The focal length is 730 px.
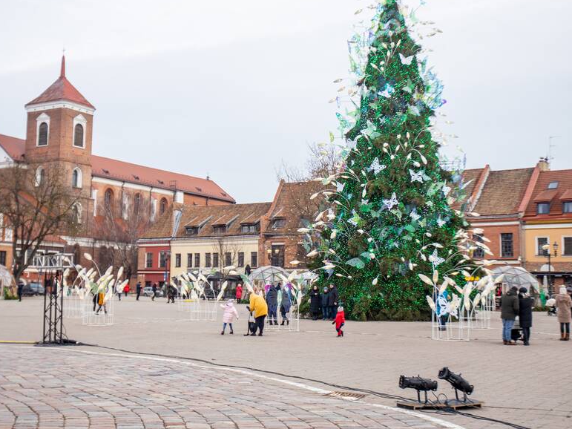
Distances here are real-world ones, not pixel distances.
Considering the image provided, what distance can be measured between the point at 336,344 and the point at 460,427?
10.5 metres

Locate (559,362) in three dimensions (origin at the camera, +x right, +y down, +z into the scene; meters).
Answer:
(5.30, 2.88, 14.56)

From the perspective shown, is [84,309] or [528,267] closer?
[84,309]

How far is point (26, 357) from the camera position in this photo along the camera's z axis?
13.4m

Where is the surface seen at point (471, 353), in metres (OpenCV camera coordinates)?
(4.06, 3.05, 16.35)

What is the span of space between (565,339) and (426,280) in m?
4.14

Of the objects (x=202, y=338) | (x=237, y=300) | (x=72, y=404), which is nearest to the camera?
(x=72, y=404)

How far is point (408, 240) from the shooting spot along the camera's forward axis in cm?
2827

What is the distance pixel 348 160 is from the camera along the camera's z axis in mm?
30039

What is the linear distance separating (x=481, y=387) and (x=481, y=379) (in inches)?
38.6

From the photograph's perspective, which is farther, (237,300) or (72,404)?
(237,300)

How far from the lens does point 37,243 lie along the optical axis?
197ft

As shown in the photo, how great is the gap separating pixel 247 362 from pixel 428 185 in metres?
17.0

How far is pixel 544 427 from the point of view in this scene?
780cm

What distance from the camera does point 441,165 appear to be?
29562mm

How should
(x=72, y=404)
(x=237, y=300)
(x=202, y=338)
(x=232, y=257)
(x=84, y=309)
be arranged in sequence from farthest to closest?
1. (x=232, y=257)
2. (x=237, y=300)
3. (x=84, y=309)
4. (x=202, y=338)
5. (x=72, y=404)

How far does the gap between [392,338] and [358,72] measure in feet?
44.3

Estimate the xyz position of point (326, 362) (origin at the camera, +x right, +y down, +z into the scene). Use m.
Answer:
(0.76, 2.79, 13.88)

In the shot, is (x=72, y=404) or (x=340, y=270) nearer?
(x=72, y=404)

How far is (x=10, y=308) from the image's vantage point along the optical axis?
38849mm

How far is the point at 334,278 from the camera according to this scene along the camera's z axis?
29.7m

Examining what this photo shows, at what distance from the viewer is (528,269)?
58.4m

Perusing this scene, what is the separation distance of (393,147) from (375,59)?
381cm
